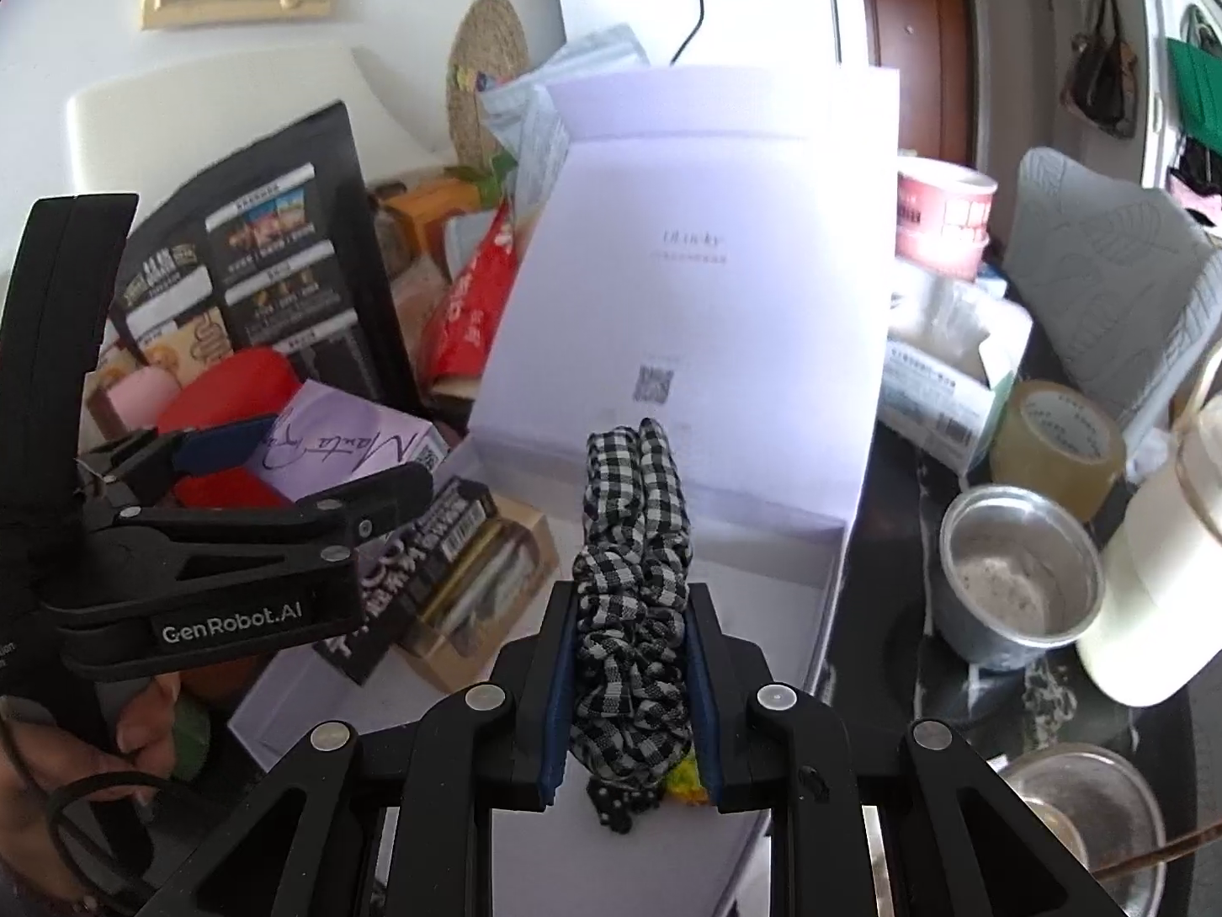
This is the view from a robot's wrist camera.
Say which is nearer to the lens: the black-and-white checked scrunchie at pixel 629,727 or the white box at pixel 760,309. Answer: The black-and-white checked scrunchie.
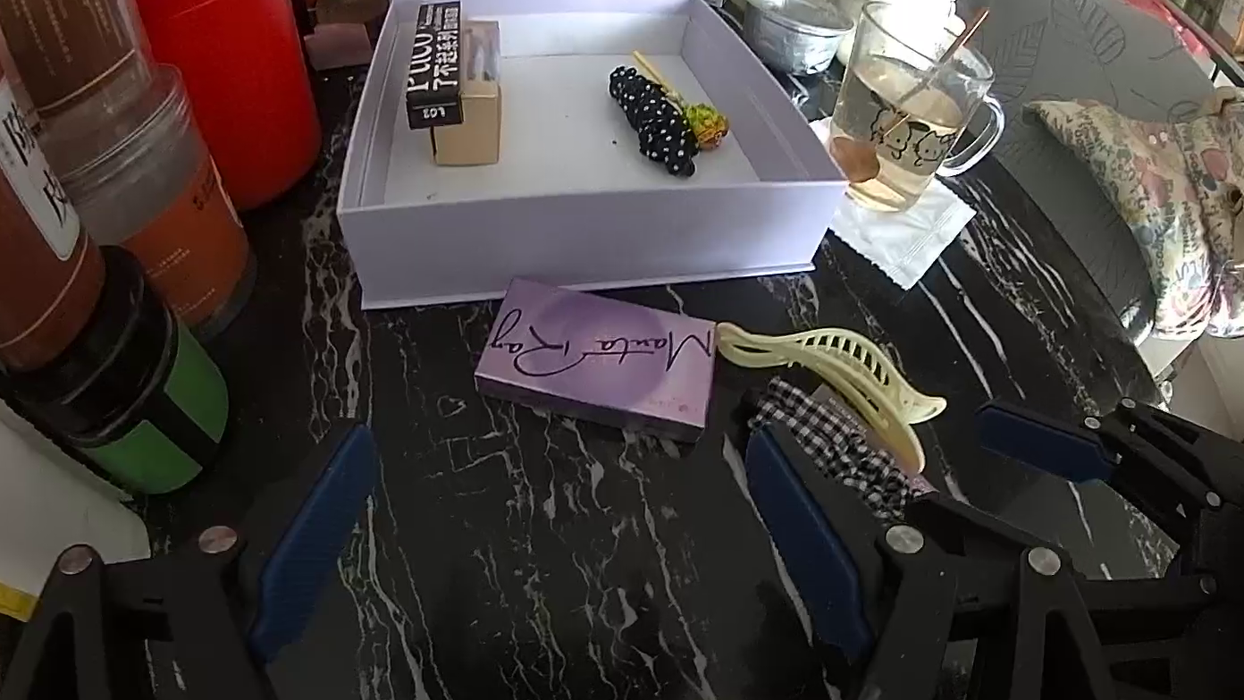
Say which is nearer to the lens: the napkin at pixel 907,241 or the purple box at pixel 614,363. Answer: The purple box.
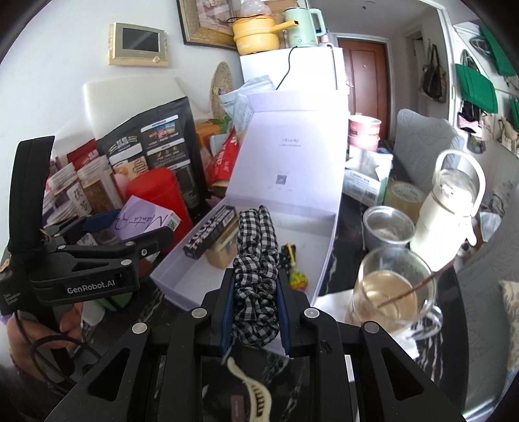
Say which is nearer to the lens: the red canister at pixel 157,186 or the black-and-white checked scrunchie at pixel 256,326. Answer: The black-and-white checked scrunchie.
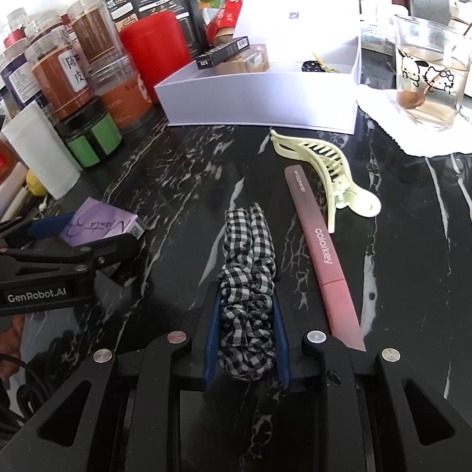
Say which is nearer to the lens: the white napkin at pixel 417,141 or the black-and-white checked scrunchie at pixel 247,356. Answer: The black-and-white checked scrunchie.
